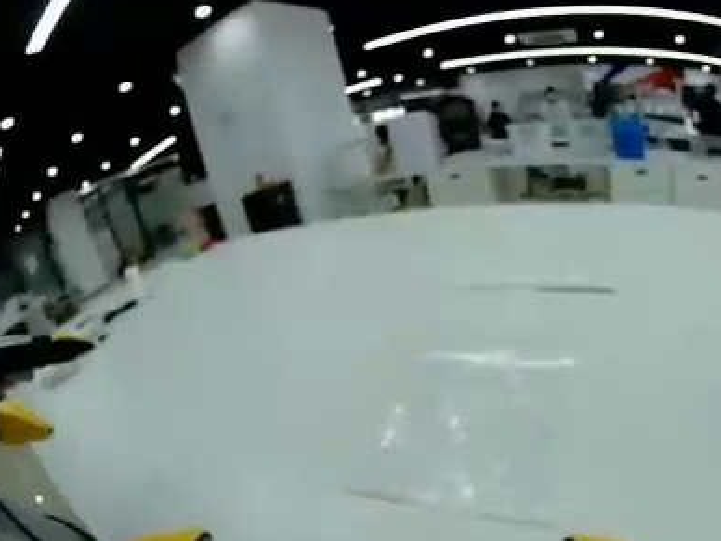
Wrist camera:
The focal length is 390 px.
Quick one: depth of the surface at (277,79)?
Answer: about 2.56 m
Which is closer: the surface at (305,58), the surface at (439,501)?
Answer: the surface at (439,501)
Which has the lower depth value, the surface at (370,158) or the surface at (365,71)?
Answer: the surface at (370,158)
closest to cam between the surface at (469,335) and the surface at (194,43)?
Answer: the surface at (469,335)
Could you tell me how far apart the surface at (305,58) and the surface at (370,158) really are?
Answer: about 1.03 m
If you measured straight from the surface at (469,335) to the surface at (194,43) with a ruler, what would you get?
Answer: about 3.28 m
